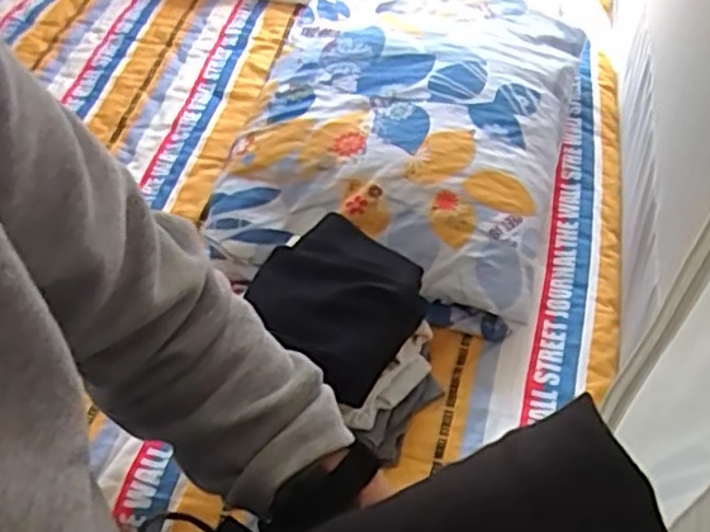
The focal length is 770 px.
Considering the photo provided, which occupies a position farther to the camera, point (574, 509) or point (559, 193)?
point (559, 193)

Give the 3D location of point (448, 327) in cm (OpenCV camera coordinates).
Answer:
(14.4, 9.4, 117.1)

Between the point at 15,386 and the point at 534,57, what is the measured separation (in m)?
1.266

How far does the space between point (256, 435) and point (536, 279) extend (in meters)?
0.831

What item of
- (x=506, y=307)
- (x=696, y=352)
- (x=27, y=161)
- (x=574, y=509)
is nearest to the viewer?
(x=27, y=161)

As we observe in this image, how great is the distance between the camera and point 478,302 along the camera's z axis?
1.112m

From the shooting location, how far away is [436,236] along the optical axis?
1134 millimetres

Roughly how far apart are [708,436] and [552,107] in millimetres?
829

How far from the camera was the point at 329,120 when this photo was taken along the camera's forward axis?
4.108 ft

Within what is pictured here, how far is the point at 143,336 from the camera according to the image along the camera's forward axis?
0.385 metres

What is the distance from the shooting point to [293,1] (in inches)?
68.08

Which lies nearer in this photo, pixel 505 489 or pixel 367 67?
pixel 505 489

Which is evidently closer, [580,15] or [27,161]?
[27,161]

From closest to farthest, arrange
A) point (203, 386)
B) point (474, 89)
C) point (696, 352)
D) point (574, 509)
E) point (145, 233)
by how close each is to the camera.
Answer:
point (574, 509) < point (145, 233) < point (203, 386) < point (696, 352) < point (474, 89)

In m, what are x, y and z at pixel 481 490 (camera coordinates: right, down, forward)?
(0.058, 0.103, 0.354)

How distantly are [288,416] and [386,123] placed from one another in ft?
2.803

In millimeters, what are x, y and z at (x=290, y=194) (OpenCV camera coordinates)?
(-99, -113, 1201)

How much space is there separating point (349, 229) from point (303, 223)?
154 millimetres

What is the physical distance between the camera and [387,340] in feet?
3.004

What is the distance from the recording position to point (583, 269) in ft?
3.991

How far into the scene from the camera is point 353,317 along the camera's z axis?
3.053 feet

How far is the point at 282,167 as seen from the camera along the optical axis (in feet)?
3.993

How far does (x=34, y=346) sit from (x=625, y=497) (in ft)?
0.800
